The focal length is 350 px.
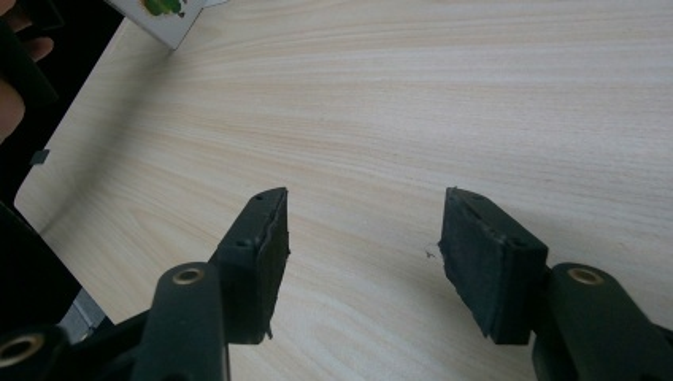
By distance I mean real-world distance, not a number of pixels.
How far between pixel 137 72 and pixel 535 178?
0.411 meters

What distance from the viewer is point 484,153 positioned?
138mm

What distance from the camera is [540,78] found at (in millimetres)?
138

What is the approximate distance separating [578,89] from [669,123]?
0.029m

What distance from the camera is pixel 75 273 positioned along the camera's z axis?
0.916 feet

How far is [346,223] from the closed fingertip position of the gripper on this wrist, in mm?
48

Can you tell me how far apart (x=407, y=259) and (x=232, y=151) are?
14.3 cm

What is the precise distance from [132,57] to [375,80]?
360 millimetres

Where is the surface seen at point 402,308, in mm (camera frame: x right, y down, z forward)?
(25, 45, 132)

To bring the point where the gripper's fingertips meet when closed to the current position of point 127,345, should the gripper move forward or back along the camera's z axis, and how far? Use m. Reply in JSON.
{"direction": "back", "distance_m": 0.049}

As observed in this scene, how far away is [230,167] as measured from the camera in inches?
8.76

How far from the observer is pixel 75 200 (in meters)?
0.337

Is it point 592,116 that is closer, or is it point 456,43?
point 592,116

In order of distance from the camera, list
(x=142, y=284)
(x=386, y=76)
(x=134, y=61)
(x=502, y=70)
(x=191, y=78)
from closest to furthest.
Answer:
(x=502, y=70), (x=386, y=76), (x=142, y=284), (x=191, y=78), (x=134, y=61)

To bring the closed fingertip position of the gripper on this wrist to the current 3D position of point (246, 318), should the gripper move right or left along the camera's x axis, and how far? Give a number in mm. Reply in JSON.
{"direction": "left", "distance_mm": 28}

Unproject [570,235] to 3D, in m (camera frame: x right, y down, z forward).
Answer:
(0.077, 0.015, 0.112)

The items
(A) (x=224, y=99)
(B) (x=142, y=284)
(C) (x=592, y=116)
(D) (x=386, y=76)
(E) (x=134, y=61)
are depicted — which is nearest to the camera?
(C) (x=592, y=116)

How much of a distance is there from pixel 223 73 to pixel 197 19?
4.75 inches

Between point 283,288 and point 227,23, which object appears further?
point 227,23

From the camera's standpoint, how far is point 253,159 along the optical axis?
21.4cm

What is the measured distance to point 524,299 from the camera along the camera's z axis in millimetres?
66

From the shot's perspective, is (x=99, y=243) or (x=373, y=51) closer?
(x=373, y=51)

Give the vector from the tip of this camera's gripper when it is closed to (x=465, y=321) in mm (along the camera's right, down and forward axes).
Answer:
(36, 39, 7)

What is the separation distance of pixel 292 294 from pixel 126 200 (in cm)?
19.7

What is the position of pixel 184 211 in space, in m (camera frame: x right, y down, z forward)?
(-0.101, 0.015, 0.231)

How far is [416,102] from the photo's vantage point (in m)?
0.166

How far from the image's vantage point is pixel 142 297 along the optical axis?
22.0 cm
